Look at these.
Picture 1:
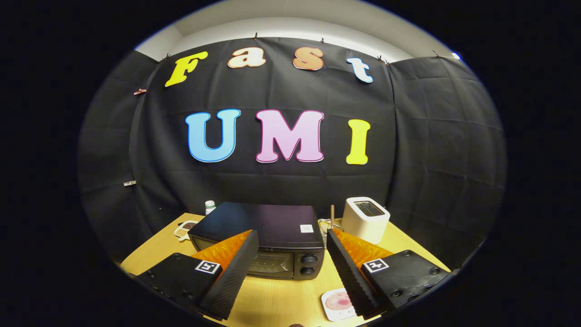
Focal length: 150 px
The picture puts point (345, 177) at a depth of 85.9 centimetres.
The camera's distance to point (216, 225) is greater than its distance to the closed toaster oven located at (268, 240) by 4.3 centimetres.
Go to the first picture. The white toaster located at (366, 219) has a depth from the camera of 42.5 centimetres.
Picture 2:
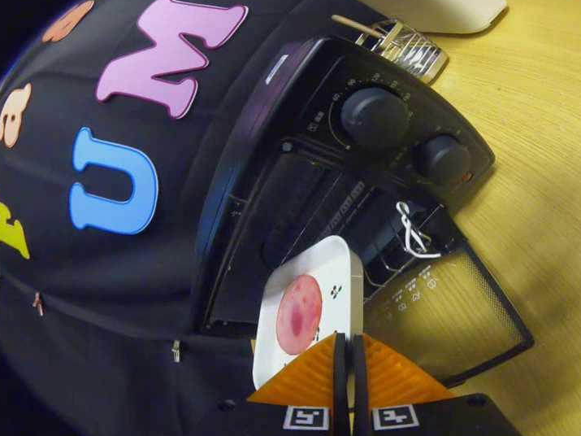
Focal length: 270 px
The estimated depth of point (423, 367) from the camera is 19.5 centimetres.
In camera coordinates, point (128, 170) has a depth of 63.9 centimetres.
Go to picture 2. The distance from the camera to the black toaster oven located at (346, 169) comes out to 15.7 centimetres.
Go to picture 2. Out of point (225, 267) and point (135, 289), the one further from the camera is point (135, 289).
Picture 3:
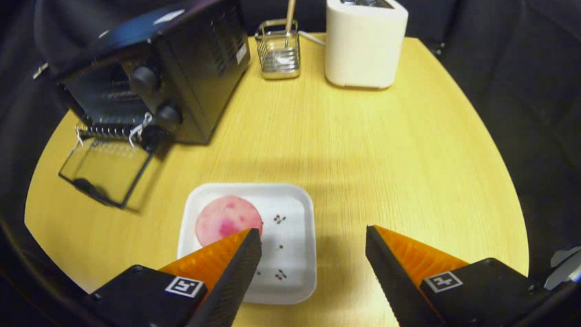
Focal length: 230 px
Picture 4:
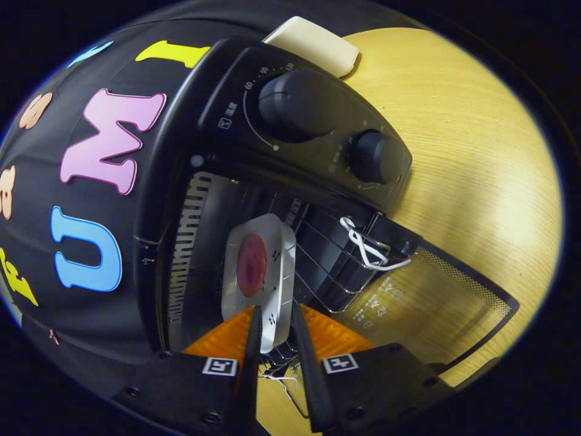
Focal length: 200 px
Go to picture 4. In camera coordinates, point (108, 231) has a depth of 42.6 centimetres.
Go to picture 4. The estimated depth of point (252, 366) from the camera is 6.0 centimetres.
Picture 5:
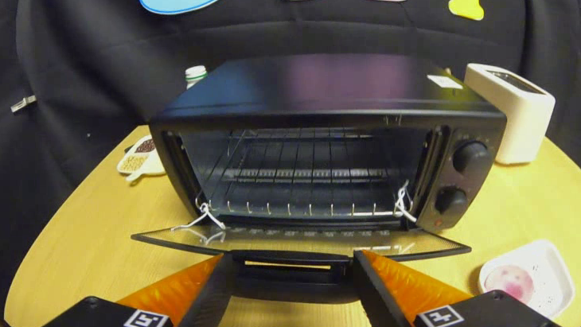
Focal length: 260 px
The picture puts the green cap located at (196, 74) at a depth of 39.3 centimetres.
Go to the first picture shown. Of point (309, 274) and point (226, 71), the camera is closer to point (309, 274).
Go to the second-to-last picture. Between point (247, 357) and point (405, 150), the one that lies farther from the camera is point (405, 150).
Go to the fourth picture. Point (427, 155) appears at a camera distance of 15.7 centimetres.
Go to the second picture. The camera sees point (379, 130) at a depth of 12.7 centimetres.
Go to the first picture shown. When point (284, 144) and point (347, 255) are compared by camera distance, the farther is point (284, 144).
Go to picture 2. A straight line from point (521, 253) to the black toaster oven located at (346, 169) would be 15.9 centimetres long.
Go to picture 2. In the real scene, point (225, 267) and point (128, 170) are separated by 63.7 centimetres, point to point.
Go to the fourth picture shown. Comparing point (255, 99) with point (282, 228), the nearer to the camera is point (255, 99).
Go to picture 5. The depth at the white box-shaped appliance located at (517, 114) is 31.7 centimetres.
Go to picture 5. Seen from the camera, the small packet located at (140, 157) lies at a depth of 50.9 centimetres.
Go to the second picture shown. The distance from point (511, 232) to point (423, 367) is 16.9 centimetres.
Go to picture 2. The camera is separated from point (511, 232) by 16.2 centimetres.
